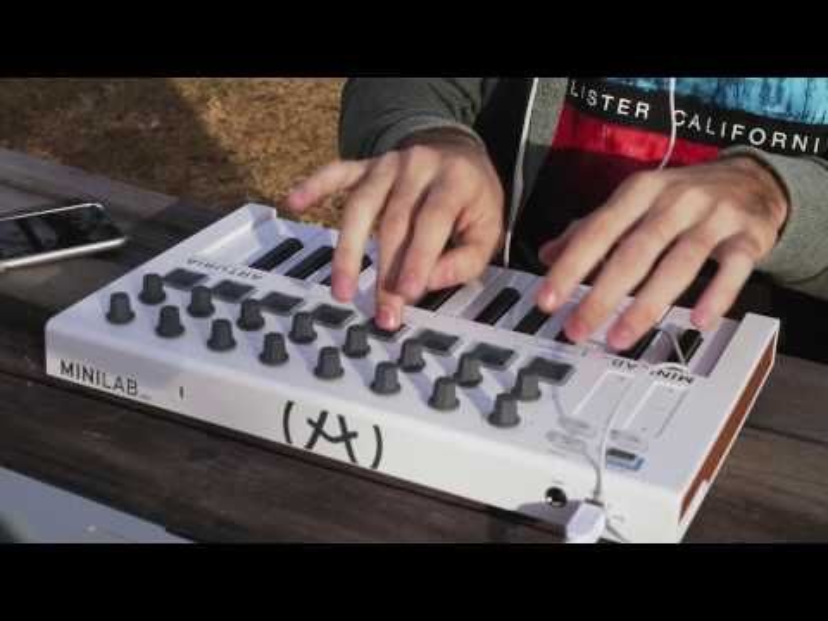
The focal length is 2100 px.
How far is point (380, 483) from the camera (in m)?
0.989
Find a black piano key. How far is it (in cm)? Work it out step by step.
Pixel: (278, 254)
Edge pixels: (254, 268), (301, 242)
Size in the image = sqrt((301 - 254)**2 + (268 - 242)**2) = 54 px
Real size ~ 2.9 cm
Distance = focal length * real size / size in the image = 2100 * 2.9 / 54 = 112.8 cm
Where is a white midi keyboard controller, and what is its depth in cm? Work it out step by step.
Pixel: (423, 376)
Edge pixels: (50, 319), (733, 439)
Size in the image = sqrt((733 - 50)**2 + (439 - 319)**2) = 693 px
Real size ~ 33.6 cm
Distance = focal length * real size / size in the image = 2100 * 33.6 / 693 = 101.8 cm
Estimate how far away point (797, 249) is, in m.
1.120
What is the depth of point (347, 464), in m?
1.001
